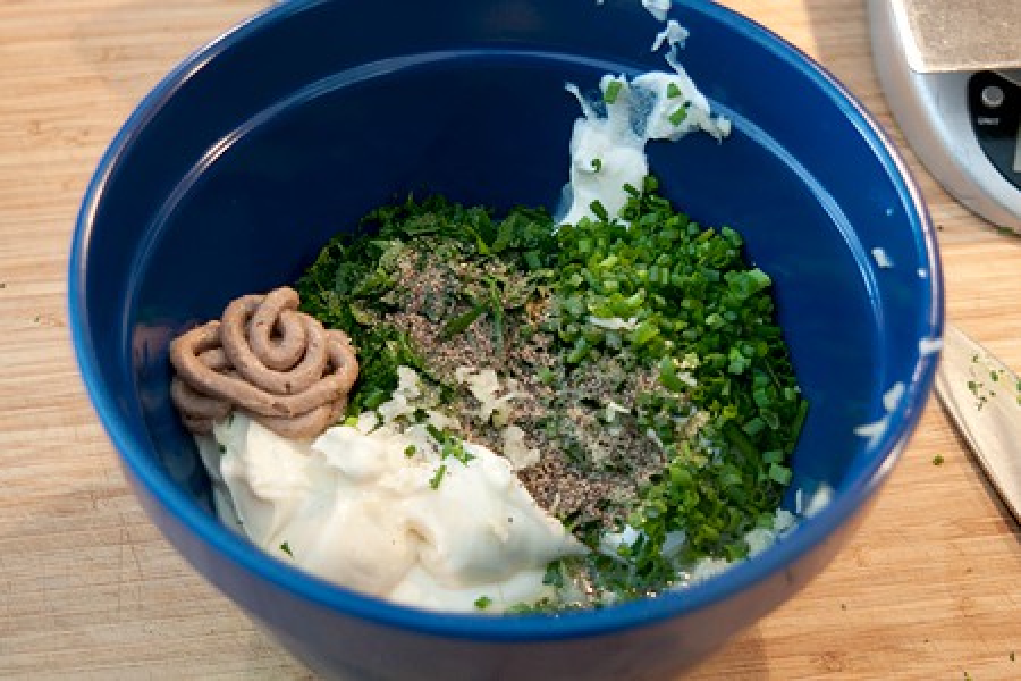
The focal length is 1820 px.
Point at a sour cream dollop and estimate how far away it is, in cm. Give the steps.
Position in the image: (389, 514)
Opposite edges: (207, 459), (579, 550)
Span in pixels = √((579 − 207)² + (550 − 459)²) = 383 px
True span ≈ 9.0 cm
Distance = focal length × true span / span in pixels = 1820 × 9.0 / 383 = 42.8 cm
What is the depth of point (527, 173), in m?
0.50
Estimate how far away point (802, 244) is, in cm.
45.1
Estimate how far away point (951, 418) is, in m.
0.48
